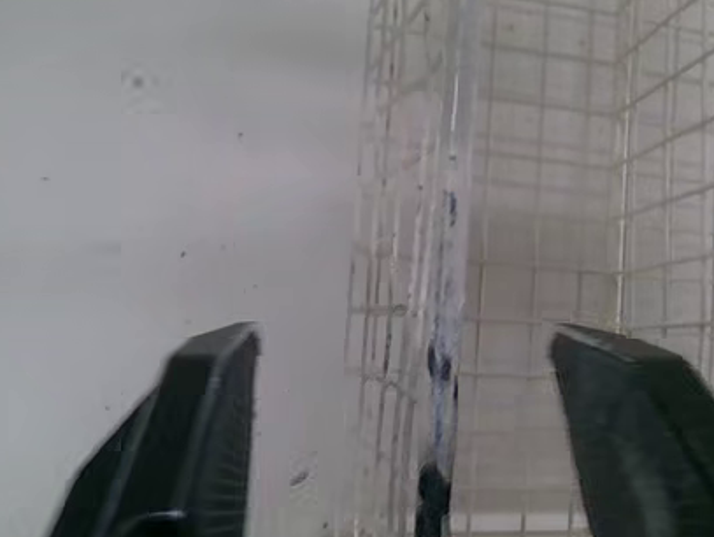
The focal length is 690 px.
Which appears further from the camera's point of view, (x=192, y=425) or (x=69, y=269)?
(x=69, y=269)

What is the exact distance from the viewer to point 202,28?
178 mm

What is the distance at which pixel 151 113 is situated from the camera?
0.570 feet

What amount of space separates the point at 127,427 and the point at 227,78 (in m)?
0.126

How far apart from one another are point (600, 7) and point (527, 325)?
9.8cm

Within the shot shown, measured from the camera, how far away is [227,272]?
0.567 ft

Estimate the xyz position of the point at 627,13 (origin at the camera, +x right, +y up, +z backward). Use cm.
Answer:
(8.0, 7.6, -20.9)

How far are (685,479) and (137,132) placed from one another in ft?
0.486

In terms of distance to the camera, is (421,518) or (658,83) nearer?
(421,518)

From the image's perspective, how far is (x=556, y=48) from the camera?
0.204 meters

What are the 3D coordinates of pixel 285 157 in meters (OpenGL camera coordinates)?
(-0.019, 0.029, -0.179)

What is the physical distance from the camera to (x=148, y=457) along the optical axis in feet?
0.218

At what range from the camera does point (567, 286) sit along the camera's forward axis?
0.195 m

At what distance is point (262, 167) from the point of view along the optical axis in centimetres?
17.8

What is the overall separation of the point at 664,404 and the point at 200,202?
128 mm

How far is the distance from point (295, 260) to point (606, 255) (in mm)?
90

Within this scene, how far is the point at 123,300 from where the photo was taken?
167mm

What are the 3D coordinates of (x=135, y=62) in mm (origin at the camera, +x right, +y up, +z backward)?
(-56, 52, -174)

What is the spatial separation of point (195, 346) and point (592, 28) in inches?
6.71

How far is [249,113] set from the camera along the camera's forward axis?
179mm
